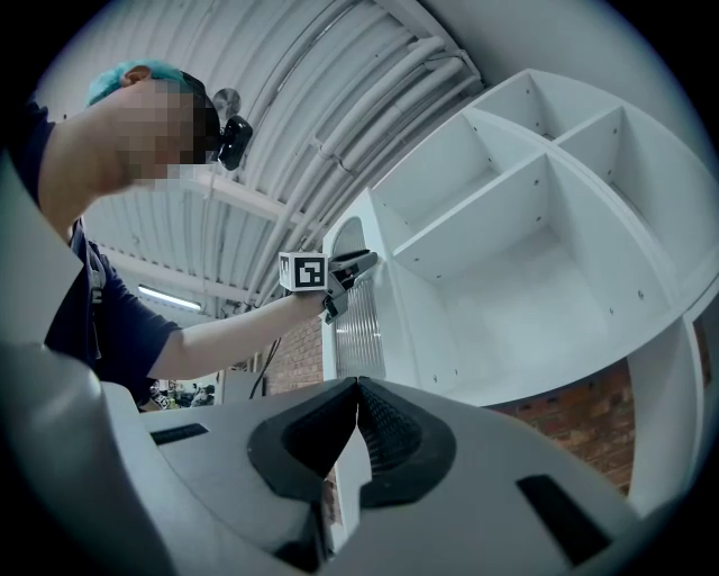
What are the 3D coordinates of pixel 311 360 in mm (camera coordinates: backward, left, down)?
(-1156, 353, 506)

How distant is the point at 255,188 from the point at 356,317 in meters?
1.624

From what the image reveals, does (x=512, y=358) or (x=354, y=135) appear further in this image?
(x=354, y=135)

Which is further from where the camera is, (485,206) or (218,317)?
(218,317)

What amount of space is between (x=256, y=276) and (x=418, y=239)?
6.319ft

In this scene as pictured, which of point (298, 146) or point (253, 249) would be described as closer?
point (298, 146)

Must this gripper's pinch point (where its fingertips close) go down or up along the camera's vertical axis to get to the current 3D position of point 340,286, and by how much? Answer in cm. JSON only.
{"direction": "up", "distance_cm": 6.2}

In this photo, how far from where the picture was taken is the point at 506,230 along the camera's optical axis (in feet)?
1.040

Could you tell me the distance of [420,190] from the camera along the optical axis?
21.11 inches

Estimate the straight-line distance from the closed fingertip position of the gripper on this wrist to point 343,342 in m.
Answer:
0.352

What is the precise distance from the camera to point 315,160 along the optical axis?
2.888 feet

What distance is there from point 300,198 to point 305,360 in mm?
1215

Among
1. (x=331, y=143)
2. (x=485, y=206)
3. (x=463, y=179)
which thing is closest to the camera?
(x=485, y=206)

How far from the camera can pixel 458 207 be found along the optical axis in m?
0.275

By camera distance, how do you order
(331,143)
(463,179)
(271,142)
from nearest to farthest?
(463,179), (331,143), (271,142)

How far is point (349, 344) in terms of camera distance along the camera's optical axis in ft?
1.399

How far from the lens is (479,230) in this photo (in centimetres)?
31.8

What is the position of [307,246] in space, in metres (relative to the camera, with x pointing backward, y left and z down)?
(-1.499, 0.491, -0.409)

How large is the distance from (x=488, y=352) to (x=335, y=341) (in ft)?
1.338

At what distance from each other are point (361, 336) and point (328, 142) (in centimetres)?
107.5

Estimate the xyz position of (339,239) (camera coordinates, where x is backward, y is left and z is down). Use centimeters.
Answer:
(-60.9, 7.6, -19.3)

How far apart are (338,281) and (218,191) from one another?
1561 millimetres

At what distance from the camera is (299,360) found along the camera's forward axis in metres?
1.312

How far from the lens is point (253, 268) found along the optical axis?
2.203 metres

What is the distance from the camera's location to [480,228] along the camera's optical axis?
0.314 meters

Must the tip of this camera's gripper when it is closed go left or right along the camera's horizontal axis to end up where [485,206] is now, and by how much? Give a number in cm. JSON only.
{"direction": "right", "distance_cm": 25.0}

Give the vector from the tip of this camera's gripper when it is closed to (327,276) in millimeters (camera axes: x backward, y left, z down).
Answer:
(-189, 51, -79)
